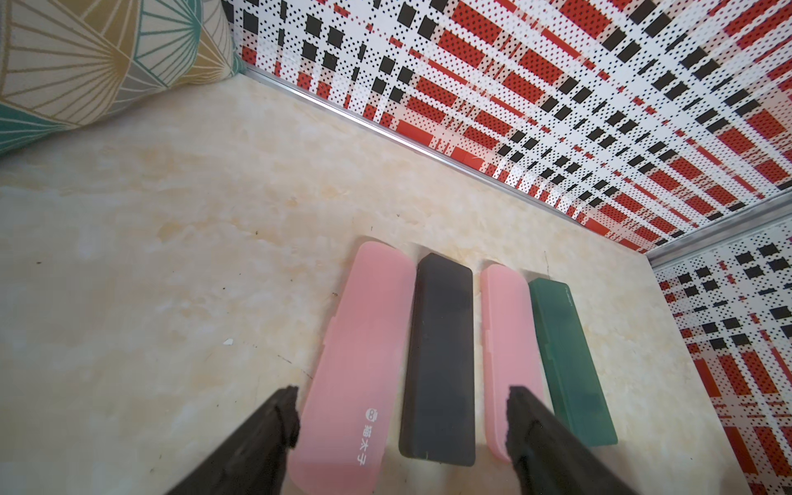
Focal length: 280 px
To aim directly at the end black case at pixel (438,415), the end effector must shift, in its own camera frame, down.
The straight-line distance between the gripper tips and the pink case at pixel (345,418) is 18.1 cm.
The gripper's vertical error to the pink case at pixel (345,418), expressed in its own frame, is 14.9 cm down.
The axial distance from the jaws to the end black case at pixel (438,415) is 10.0 cm.
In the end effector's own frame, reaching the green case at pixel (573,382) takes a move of 21.9 cm to the right, 21.5 cm down and 17.7 cm forward.
